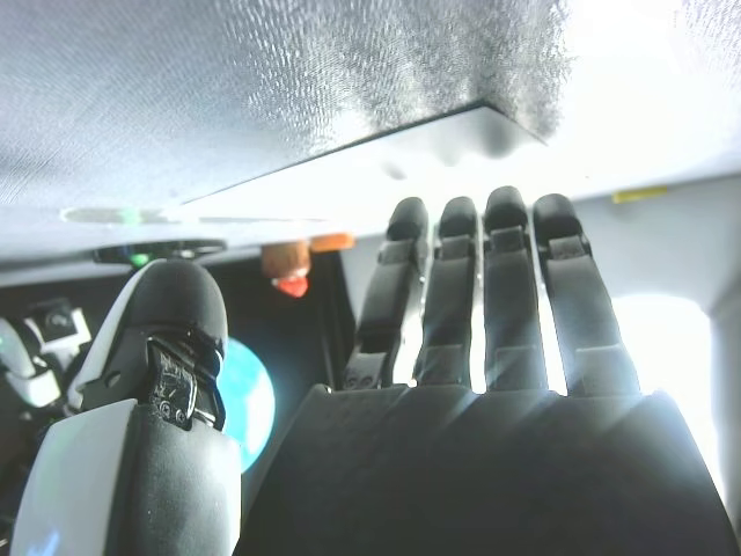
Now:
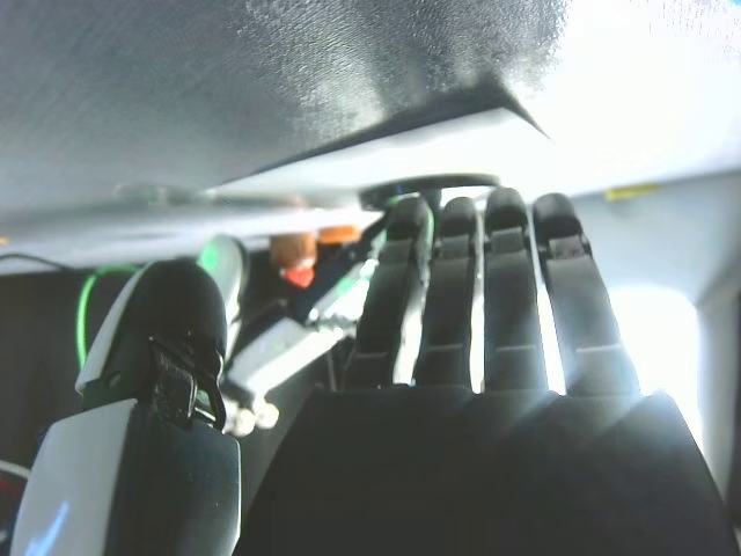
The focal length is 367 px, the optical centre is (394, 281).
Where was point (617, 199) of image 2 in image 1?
[621, 203]
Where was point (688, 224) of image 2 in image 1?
[698, 228]
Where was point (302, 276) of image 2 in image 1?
[296, 285]
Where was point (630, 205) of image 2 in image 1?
[636, 209]
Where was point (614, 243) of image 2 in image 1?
[620, 249]
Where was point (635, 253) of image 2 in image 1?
[642, 259]
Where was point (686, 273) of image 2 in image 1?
[696, 280]
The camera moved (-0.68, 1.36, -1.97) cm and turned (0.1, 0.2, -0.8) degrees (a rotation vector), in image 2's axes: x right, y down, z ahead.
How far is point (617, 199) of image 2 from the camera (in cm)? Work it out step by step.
In image 1: (621, 203)
Lens distortion: small
Corrected for the turn = (621, 203) rotated by (-0.1, -0.2, 0.8) degrees = (620, 207)
Parallax in y = 207 - 199 = 8 px, too small to triangulate
Estimated depth: about 42.1 cm
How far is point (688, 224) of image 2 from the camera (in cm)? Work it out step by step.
In image 1: (698, 228)
Lens distortion: too large to triangulate
Estimated depth: about 39.6 cm
